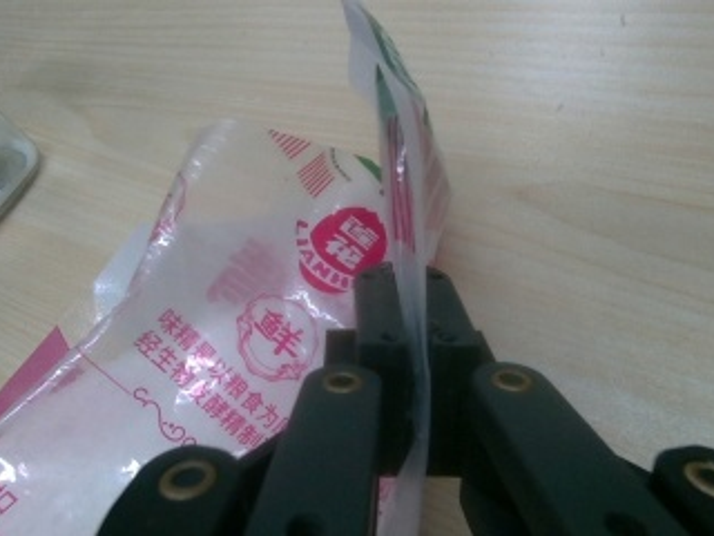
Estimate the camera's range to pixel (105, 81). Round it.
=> 26 cm
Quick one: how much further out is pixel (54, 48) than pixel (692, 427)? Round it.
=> 19 cm
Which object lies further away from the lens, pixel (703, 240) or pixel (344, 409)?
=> pixel (703, 240)
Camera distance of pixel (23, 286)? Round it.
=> 19 cm
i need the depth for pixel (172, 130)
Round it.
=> 22 cm
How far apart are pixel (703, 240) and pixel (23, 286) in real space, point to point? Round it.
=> 24 cm
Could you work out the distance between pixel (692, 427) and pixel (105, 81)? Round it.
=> 29 cm
